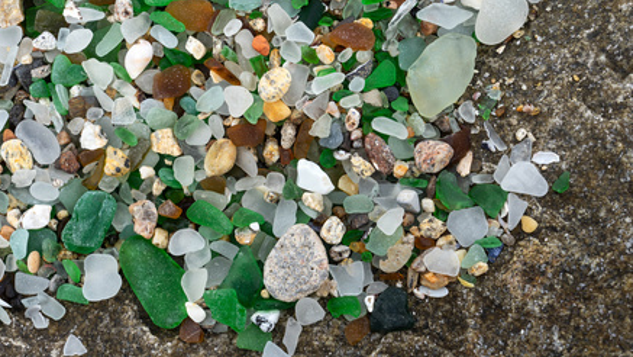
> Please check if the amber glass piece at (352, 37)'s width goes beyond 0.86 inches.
no
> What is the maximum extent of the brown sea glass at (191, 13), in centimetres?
1.7 centimetres
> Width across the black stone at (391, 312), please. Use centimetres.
1.6 centimetres
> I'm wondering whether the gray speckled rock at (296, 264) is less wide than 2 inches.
yes
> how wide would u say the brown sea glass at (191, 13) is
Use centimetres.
1.1 centimetres
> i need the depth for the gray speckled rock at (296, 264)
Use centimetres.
27.0 centimetres
